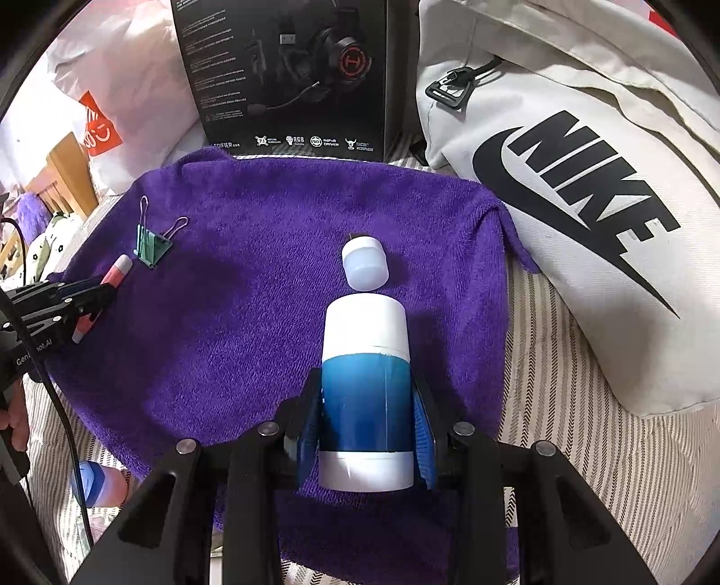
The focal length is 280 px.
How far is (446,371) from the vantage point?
12.7cm

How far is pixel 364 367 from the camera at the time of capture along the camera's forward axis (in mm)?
95

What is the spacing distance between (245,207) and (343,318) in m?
0.146

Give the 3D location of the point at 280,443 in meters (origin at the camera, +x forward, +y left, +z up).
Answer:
(0.071, 0.025, -0.040)

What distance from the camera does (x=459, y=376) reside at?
4.52 inches

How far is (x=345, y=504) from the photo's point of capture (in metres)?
0.097

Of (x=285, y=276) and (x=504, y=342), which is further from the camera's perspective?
(x=285, y=276)

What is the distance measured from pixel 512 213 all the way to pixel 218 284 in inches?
7.28

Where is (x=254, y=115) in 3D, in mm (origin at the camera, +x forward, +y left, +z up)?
(207, 109, 186)

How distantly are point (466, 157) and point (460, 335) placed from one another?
11.7 centimetres

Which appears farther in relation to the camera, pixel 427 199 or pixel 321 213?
pixel 321 213

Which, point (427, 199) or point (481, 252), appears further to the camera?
point (427, 199)

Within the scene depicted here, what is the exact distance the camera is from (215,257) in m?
0.170

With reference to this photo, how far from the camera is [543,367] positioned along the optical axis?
5.14 inches

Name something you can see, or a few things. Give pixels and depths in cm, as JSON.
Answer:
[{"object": "small white cap", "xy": [365, 263], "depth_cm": 13.8}, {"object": "blue-and-white bottle", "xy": [366, 387], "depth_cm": 9.1}]

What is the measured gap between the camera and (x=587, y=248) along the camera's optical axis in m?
0.103

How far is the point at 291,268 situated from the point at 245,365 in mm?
64

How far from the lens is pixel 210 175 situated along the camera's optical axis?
18.7 cm
